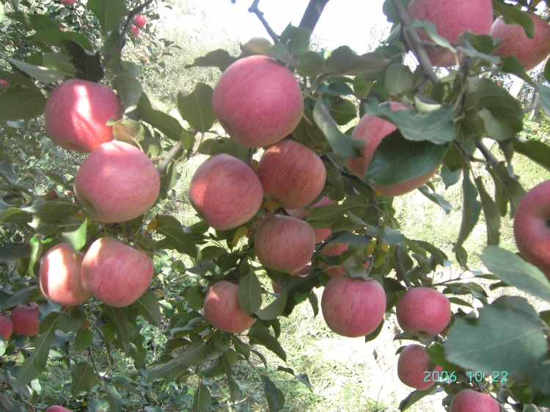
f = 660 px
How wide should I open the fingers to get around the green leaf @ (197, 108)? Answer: 4.8 cm.
